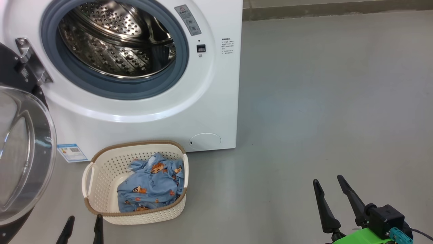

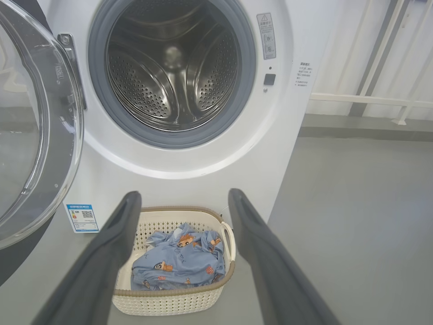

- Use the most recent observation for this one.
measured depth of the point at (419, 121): 152 centimetres
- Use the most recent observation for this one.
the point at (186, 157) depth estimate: 53 centimetres
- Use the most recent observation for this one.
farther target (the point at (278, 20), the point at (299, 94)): The point at (299, 94)
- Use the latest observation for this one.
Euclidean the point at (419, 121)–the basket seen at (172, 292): 184 centimetres
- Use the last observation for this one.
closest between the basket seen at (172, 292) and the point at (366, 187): The basket seen at (172, 292)
